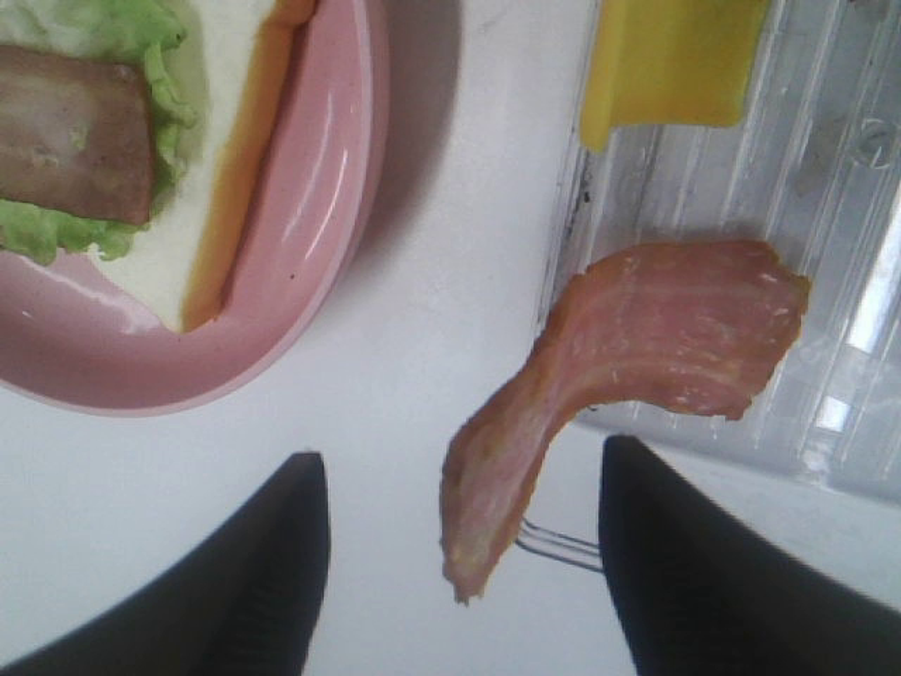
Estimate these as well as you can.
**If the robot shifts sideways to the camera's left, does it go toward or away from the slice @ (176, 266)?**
Toward.

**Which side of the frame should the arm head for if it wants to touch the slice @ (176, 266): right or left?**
Left.

